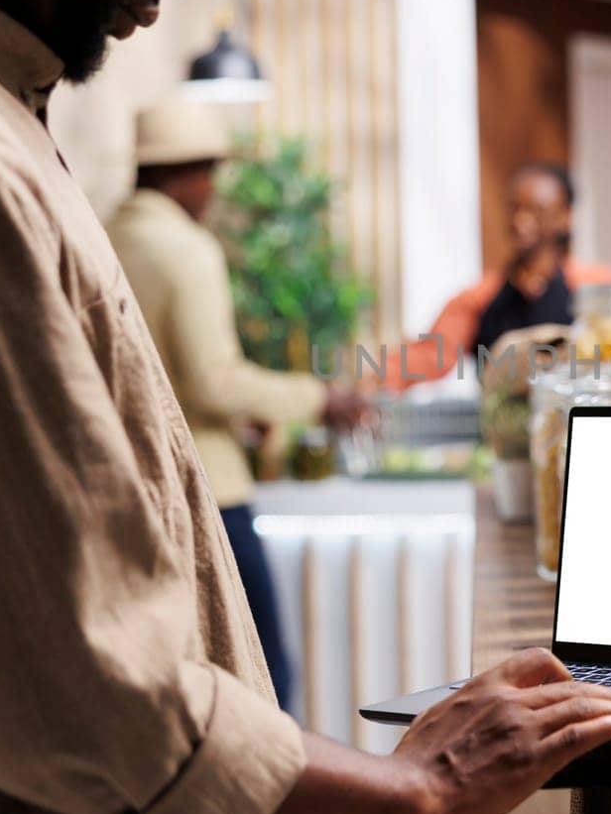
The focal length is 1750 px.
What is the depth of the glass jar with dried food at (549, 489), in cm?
192.3
